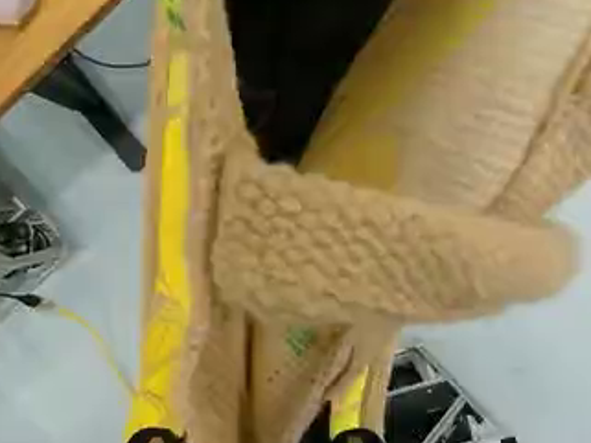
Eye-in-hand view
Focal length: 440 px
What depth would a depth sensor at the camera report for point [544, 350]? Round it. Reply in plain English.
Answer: I'd estimate 129 cm.
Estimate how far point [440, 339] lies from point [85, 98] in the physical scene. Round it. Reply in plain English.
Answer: About 113 cm.
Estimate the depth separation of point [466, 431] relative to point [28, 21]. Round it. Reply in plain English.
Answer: About 28 cm further away.
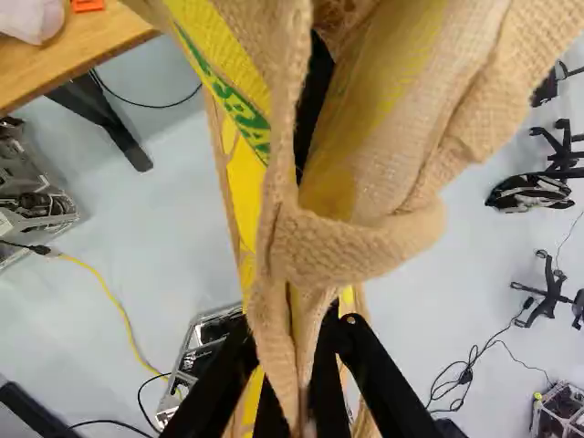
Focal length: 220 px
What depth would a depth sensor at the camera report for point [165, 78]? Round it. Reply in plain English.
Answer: I'd estimate 94 cm.
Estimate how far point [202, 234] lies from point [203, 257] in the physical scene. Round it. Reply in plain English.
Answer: About 12 cm.
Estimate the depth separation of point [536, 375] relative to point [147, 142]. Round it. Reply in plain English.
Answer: About 109 cm further away.
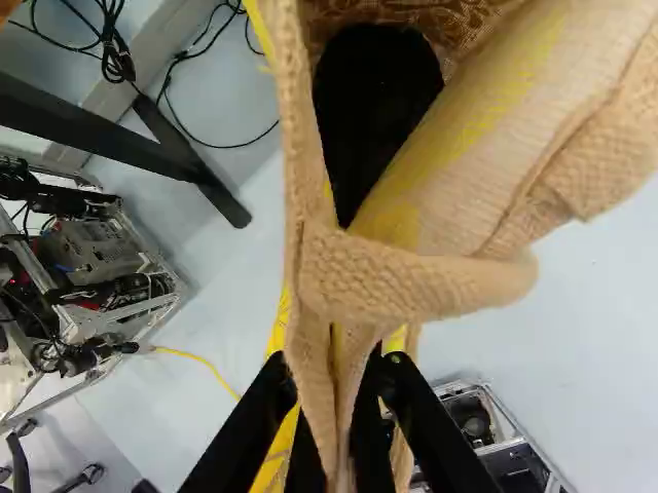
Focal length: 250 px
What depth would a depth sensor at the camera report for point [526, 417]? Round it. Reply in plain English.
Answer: I'd estimate 81 cm.
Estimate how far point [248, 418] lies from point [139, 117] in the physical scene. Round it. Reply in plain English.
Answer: About 116 cm.
